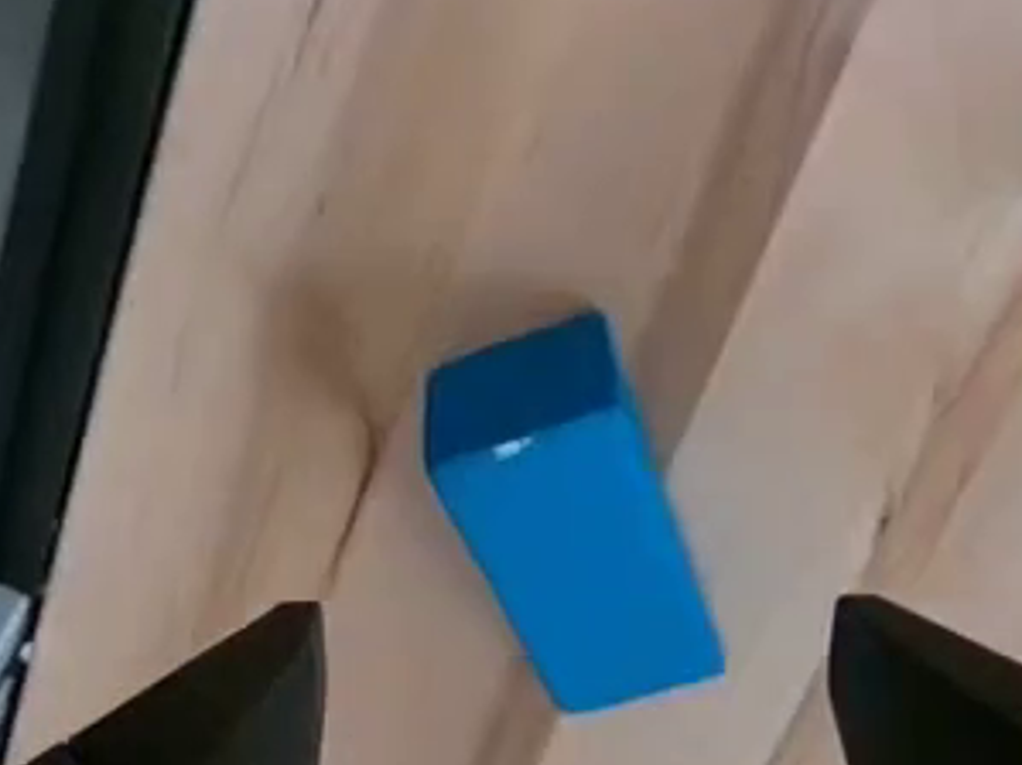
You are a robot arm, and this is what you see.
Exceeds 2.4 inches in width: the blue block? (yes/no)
no
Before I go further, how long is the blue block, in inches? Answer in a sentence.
From one end to the other, the blue block is roughly 2.5 inches.
